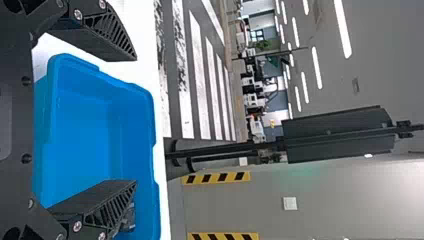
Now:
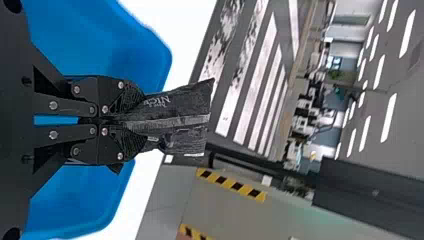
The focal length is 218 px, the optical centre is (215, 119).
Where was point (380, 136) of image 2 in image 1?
[317, 84]
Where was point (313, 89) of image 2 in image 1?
[250, 65]
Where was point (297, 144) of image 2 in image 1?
[256, 118]
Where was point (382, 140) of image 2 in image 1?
[320, 87]
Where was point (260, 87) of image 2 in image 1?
[205, 81]
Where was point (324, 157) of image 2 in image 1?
[282, 120]
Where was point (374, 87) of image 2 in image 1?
[297, 46]
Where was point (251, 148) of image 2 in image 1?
[219, 138]
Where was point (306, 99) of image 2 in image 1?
[247, 76]
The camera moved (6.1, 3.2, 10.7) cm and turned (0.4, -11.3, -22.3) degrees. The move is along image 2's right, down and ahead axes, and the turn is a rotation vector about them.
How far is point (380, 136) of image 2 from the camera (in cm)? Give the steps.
Match in image 1: (317, 84)
Lens distortion: small
With the camera's turn undone = (317, 84) rotated by (-0.4, 11.3, 22.3) degrees = (381, 137)
Parallax in x = 381 - 380 = 1 px, too small to triangulate
Depth ≈ 582.1 cm
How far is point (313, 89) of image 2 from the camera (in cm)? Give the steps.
Match in image 1: (250, 65)
Lens distortion: small
With the camera's turn undone = (250, 65) rotated by (-0.4, 11.3, 22.3) degrees = (314, 90)
Parallax in x = 314 - 313 = 1 px, too small to triangulate
Depth ≈ 913.5 cm
